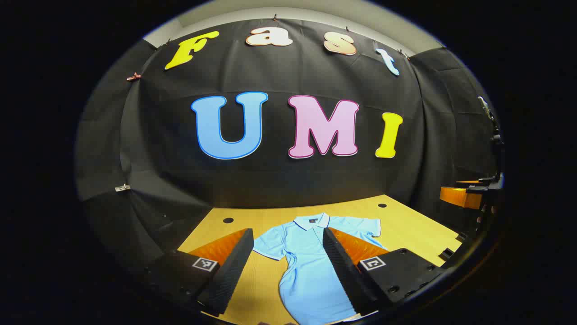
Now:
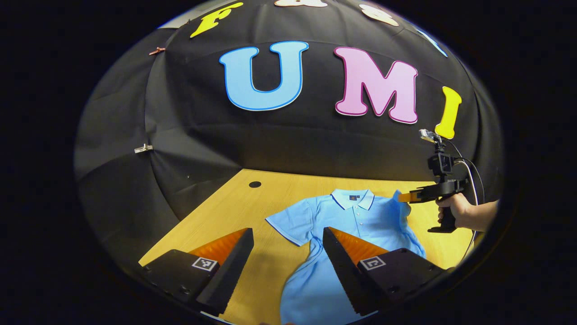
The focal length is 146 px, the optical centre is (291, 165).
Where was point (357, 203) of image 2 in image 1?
[316, 224]
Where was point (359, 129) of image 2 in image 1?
[308, 167]
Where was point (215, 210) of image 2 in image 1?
[201, 244]
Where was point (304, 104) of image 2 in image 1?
[263, 150]
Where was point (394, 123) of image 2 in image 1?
[337, 157]
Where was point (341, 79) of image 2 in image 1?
[293, 127]
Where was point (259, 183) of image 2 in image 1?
[232, 219]
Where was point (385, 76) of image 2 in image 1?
[328, 118]
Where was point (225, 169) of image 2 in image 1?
[198, 208]
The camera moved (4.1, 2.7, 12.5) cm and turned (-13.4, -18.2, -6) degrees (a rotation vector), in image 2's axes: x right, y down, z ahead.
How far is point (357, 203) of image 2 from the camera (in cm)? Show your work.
In image 1: (316, 224)
Lens distortion: too large to triangulate
Depth by eye: about 46.4 cm
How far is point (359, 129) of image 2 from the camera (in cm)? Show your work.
In image 1: (308, 167)
Lens distortion: too large to triangulate
Depth by eye: about 47.0 cm
